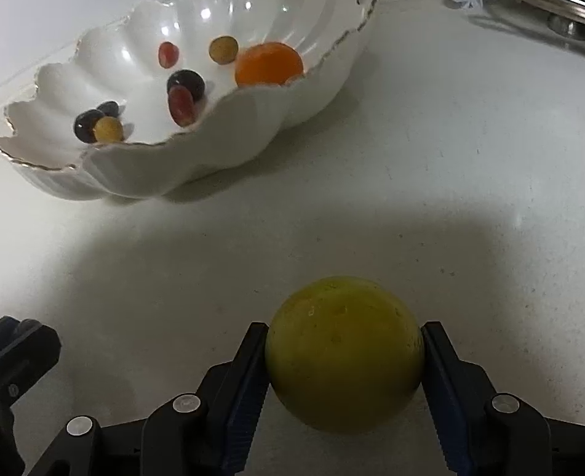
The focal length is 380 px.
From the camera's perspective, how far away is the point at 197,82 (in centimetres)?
25.9

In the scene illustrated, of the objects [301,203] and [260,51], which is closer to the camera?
[301,203]

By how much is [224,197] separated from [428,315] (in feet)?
0.41

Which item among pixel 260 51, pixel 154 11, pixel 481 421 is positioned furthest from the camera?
pixel 154 11

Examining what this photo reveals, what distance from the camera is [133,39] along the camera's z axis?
31.5 cm

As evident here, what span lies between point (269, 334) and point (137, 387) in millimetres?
86

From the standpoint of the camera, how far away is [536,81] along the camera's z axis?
237 mm

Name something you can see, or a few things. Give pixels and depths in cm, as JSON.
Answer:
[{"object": "larger yellow-green round fruit", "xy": [344, 354], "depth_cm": 9.0}]

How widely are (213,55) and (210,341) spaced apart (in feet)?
0.81

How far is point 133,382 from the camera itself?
15.1 cm

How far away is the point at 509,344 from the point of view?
0.13 metres

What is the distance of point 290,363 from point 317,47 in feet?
0.75

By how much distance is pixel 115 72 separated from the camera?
12.25 inches

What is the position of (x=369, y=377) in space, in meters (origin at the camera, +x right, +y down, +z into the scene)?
(0.018, 0.035, 0.089)

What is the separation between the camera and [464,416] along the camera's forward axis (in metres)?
0.07

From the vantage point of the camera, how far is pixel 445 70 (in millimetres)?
260

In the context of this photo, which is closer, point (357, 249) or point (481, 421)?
point (481, 421)

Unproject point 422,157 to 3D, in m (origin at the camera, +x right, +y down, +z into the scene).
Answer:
(0.073, -0.046, 0.203)
